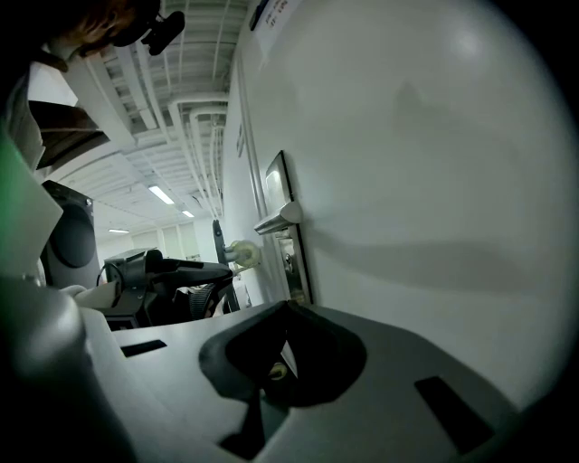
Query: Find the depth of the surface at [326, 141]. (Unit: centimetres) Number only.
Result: 13.3
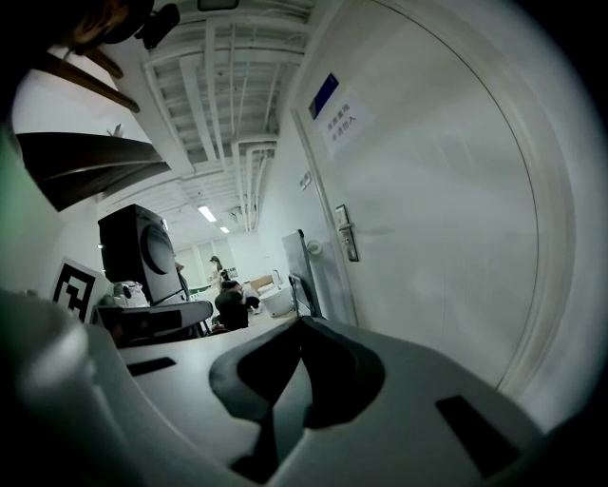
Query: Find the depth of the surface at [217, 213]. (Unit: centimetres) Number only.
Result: 344.4
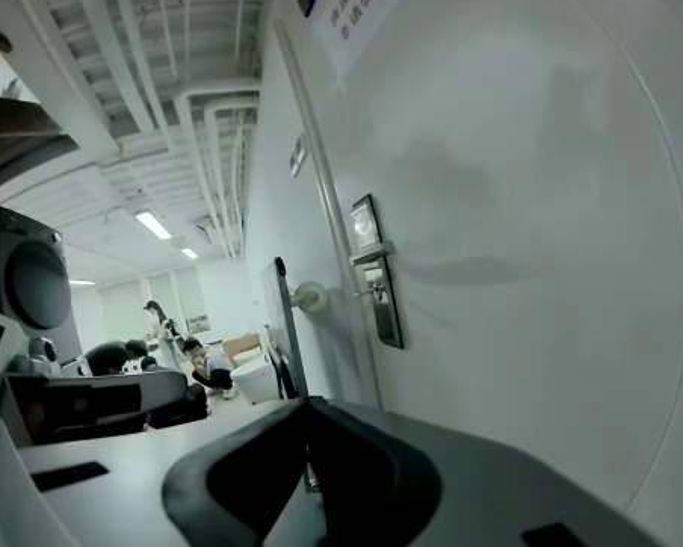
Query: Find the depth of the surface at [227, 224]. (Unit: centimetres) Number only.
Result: 323.9
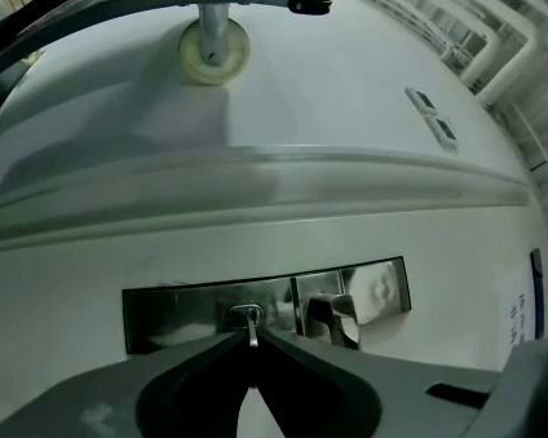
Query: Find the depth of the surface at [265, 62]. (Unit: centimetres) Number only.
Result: 37.8
